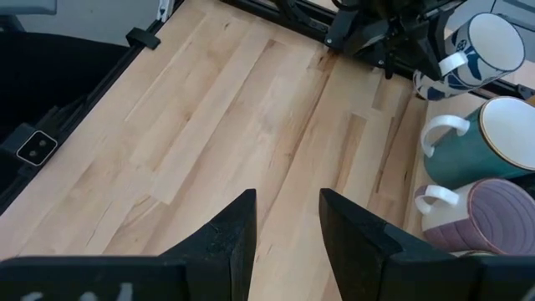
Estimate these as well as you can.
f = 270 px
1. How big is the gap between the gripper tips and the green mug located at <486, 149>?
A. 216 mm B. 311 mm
B
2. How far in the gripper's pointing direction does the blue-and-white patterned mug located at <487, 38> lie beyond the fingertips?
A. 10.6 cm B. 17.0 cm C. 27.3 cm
C
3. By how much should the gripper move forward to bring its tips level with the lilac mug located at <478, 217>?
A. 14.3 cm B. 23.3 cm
A
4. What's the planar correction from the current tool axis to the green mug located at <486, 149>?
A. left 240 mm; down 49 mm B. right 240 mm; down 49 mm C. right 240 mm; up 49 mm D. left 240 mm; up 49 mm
B
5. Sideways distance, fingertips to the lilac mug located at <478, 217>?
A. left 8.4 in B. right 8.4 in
B
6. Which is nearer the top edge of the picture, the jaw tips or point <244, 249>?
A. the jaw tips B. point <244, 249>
A
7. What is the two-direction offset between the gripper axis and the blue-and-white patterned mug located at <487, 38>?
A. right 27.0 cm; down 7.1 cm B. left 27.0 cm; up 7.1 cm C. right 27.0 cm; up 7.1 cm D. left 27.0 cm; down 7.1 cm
C
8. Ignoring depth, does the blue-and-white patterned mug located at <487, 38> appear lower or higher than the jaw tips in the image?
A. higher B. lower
A
